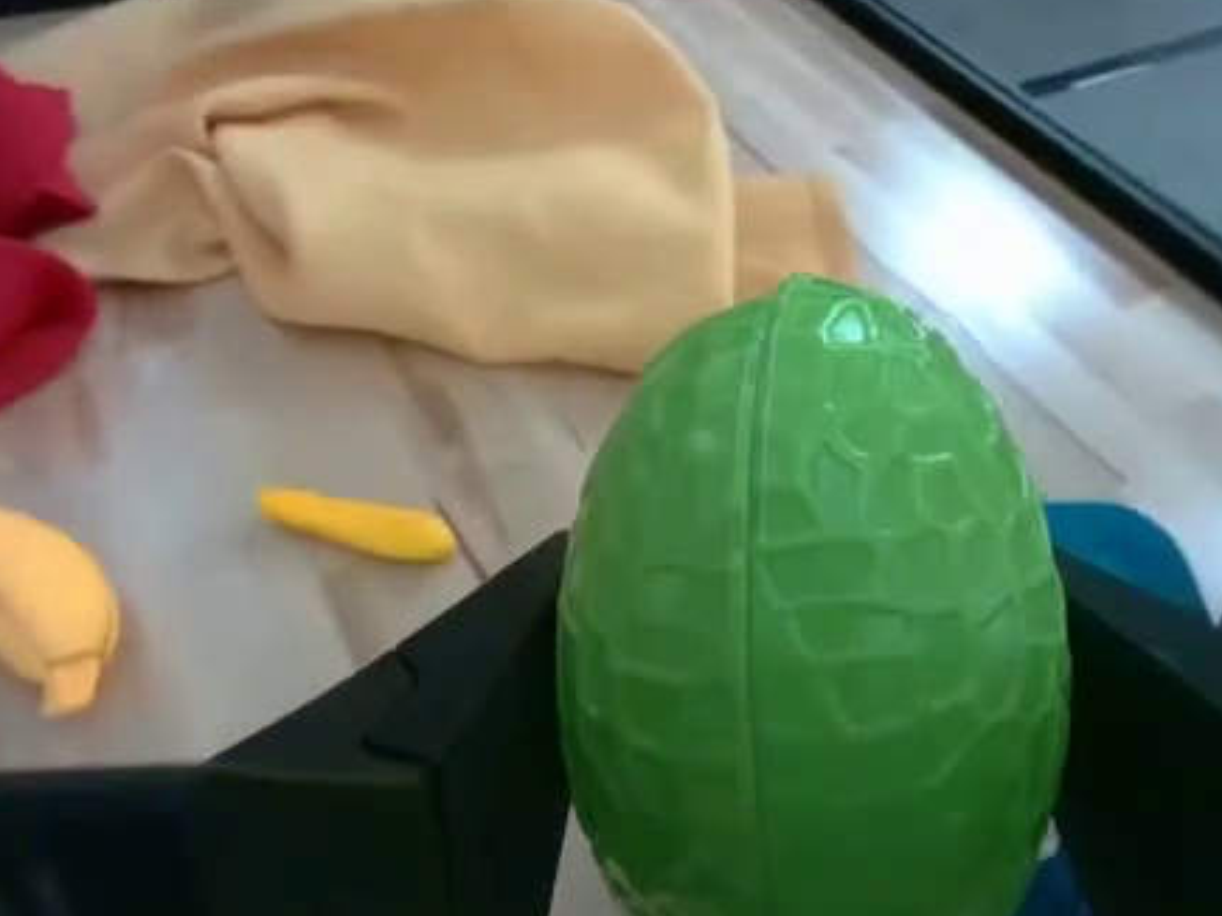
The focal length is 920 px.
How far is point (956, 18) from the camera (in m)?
2.602
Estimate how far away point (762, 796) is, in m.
0.070
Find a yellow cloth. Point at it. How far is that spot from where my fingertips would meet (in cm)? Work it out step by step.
Where the fingertips would meet: at (816, 570), depth ≈ 10.9 cm
Yellow cloth: at (400, 127), depth ≈ 43.3 cm
Forward = object depth - fingertip depth = 43.3 - 10.9 = 32.4 cm
Right of the fingertips ≈ -16.6 cm
Down from the fingertips ≈ -15.4 cm
Total distance = √(forward² + right² + down²) = √(32.4² + (-16.6)² + (-15.4)²) = 39.5 cm
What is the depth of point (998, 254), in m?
0.452
